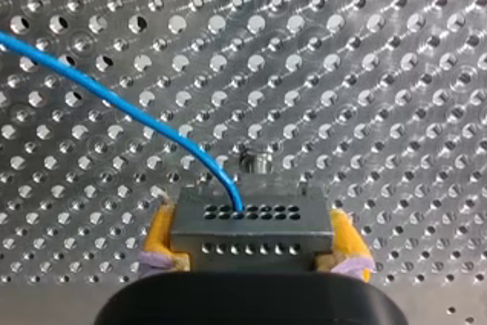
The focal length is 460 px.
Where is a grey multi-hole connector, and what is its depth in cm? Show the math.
Location: (268, 238)
Edges: (172, 229), (331, 229)
Size in pixels = 331 − 172 = 159 px
True size ≈ 4.0 cm
Depth = focal length × true size ÷ size in pixels = 460 × 4.0 ÷ 159 = 11.6 cm
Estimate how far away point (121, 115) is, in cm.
25.3
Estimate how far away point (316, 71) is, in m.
0.239
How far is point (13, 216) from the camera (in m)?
0.285
